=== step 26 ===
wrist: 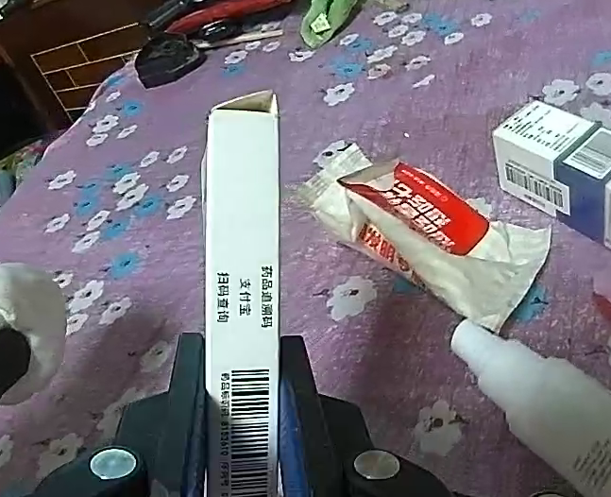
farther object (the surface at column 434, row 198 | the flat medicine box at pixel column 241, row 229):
The surface at column 434, row 198.
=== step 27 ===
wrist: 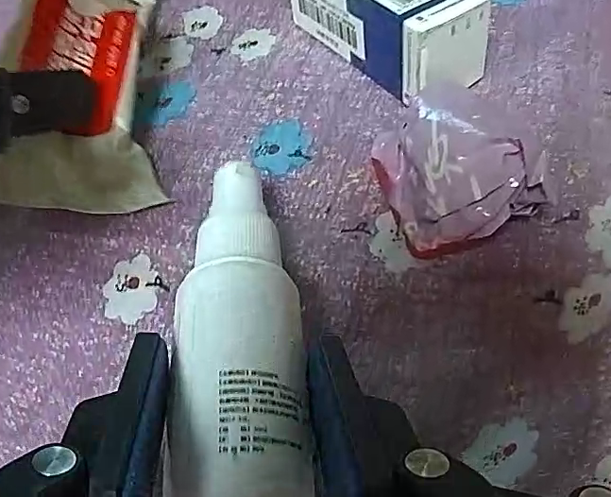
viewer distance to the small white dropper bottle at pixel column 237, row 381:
10.9 centimeters.
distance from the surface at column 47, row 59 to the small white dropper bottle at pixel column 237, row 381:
12.3 centimeters.
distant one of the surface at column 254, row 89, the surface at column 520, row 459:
The surface at column 254, row 89.
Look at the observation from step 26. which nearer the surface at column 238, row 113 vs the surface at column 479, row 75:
The surface at column 238, row 113.
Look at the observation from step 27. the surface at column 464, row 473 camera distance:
8.2 centimeters.
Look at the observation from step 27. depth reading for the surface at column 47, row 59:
16.5 centimeters.
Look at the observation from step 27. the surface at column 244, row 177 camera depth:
15.4 centimeters.
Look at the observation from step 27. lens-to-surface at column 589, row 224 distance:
15.5 centimeters.
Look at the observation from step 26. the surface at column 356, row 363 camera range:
23.8 centimeters.
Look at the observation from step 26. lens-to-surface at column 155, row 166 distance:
43.1 centimeters.
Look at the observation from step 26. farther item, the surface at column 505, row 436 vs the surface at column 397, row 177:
The surface at column 397, row 177.
